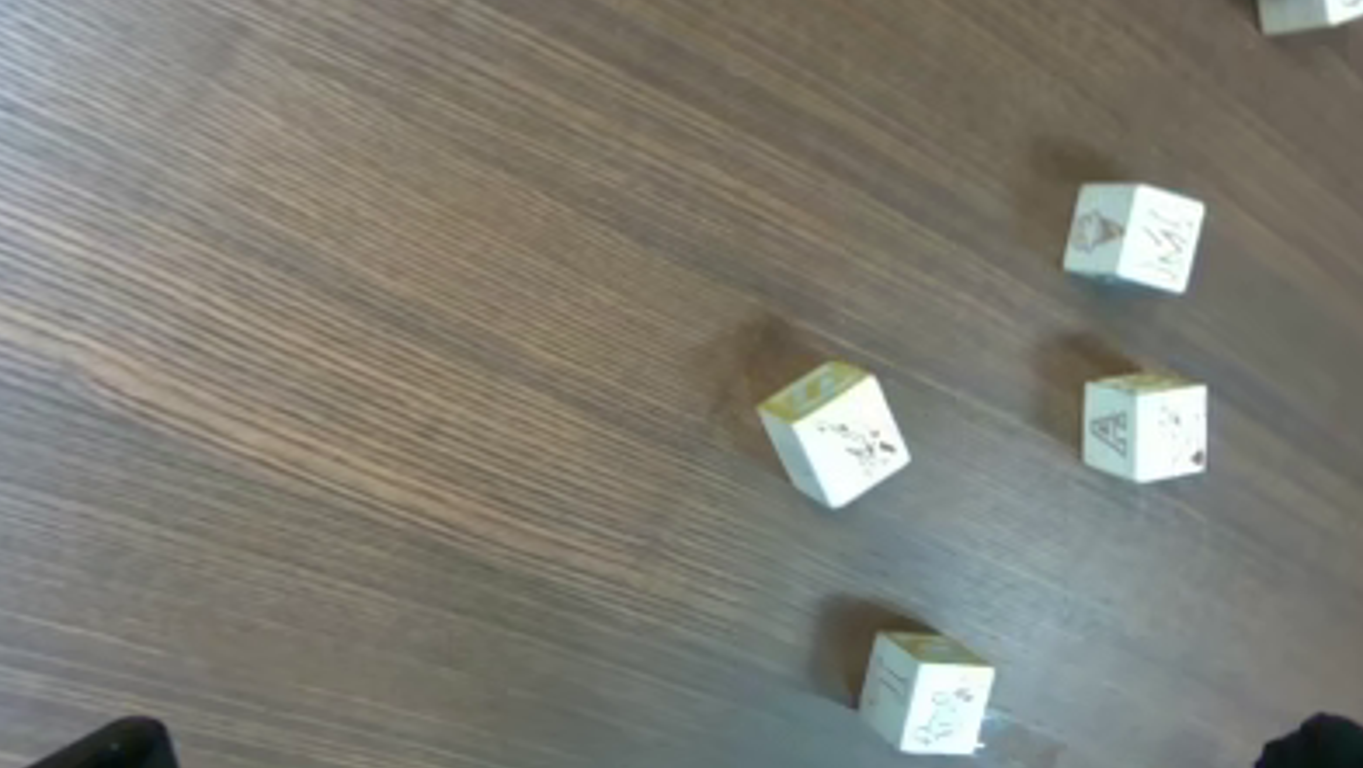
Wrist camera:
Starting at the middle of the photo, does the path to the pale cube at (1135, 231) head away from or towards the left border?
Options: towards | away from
away from
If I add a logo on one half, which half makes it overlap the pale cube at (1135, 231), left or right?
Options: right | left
right
